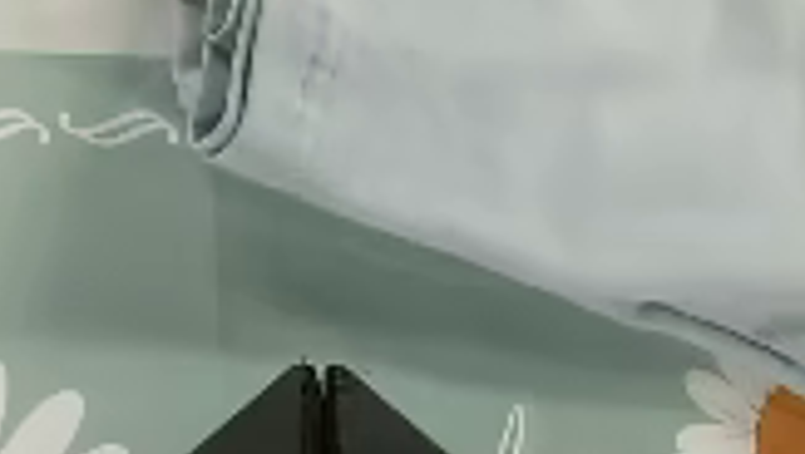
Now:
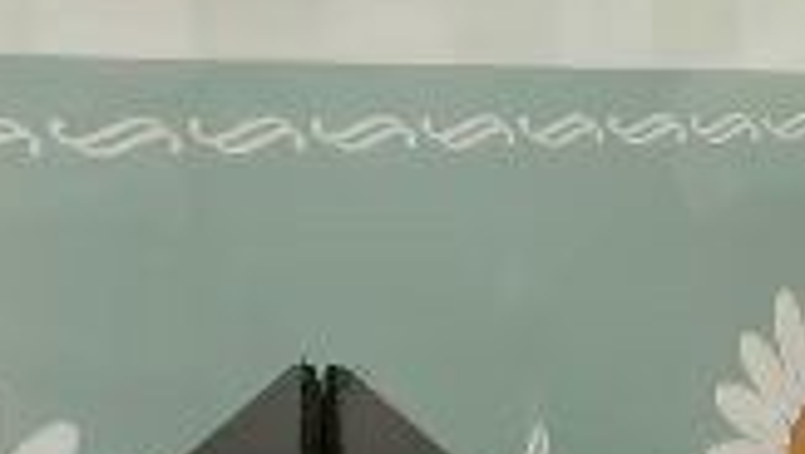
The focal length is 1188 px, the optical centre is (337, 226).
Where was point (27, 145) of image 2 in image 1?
[37, 135]
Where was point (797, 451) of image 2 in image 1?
[764, 436]
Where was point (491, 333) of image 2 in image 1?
[469, 316]
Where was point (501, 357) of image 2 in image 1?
[479, 340]
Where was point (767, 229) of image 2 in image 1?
[731, 224]
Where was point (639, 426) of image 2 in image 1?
[611, 408]
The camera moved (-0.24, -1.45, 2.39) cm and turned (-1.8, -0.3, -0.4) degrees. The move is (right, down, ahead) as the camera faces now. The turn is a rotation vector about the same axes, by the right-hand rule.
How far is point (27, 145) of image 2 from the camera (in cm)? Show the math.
Match in image 1: (37, 135)
Lens distortion: small
Without the rotation = (37, 135) rotated by (1.8, 0.3, 0.4) degrees = (44, 95)
Shift in y = 95 - 145 = -50 px
Pixels from centre = 95 - 226 = -131 px
Depth = (focal length * move down - pixels from centre * move ahead) / shift = (1188 * (-1.45) - (-131) * 2.39) / (-50) = (-1722.6 - (-313.09)) / (-50) = -1409.51 / (-50) = 28.2 cm
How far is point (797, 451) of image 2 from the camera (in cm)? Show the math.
Match in image 1: (764, 436)
Lens distortion: small
Without the rotation = (764, 436) rotated by (1.8, 0.3, 0.4) degrees = (768, 401)
Shift in y = 401 - 451 = -50 px
Pixels from centre = 401 - 226 = 175 px
Depth = (focal length * move down - pixels from centre * move ahead) / shift = (1188 * (-1.45) - 175 * 2.39) / (-50) = (-1722.6 - 418.25) / (-50) = -2140.85 / (-50) = 42.8 cm
